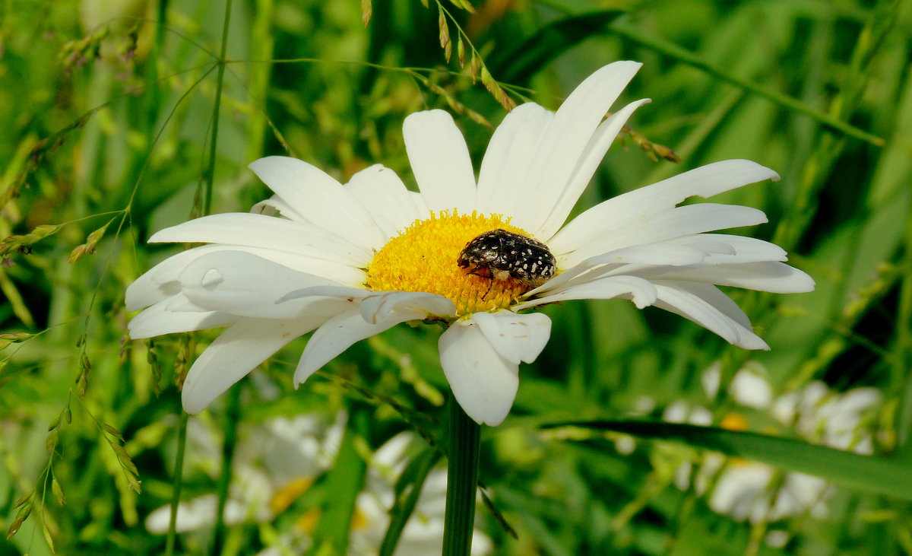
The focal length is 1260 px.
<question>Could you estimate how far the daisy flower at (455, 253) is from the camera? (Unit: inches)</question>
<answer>5.4 in or so.</answer>
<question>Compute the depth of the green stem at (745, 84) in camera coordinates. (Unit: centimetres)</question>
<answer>Its depth is about 15.3 cm.</answer>
